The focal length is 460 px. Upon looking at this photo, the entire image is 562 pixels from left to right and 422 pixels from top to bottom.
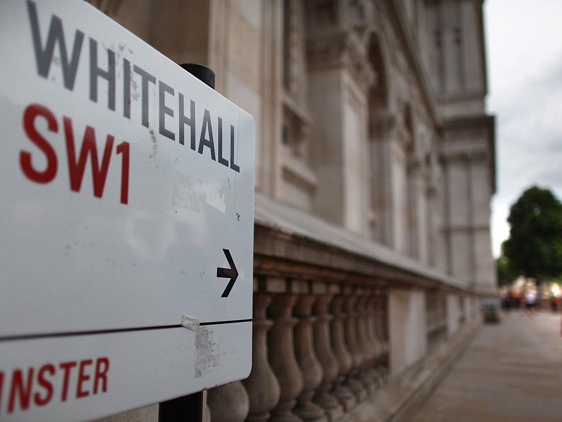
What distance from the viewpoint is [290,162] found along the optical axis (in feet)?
29.5

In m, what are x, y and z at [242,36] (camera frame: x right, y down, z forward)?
(-0.48, -2.19, 5.83)

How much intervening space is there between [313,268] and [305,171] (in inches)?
282

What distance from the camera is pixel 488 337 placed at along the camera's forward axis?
1240cm

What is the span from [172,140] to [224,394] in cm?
126

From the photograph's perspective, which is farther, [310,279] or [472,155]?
[472,155]

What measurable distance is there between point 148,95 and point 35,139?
0.99 feet

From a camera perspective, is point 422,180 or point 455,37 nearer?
point 422,180

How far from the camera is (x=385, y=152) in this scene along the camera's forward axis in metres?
14.3

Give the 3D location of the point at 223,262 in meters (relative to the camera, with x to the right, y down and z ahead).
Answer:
(-0.14, 0.13, 1.17)

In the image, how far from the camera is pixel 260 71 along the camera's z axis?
633cm

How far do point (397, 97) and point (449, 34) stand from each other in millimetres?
18109

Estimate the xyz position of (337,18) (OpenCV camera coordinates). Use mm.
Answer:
(1258, -4281, 10205)

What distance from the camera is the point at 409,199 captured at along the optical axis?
743 inches

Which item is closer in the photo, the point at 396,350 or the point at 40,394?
the point at 40,394

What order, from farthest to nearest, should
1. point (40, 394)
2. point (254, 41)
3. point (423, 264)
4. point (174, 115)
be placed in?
point (423, 264) → point (254, 41) → point (174, 115) → point (40, 394)

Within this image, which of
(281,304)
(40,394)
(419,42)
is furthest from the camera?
(419,42)

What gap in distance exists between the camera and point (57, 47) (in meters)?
0.82

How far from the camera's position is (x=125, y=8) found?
5.24 m

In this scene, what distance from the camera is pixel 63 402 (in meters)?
0.78

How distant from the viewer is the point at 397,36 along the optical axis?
15846mm

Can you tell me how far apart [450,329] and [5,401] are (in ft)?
30.9

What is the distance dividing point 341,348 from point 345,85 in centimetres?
825
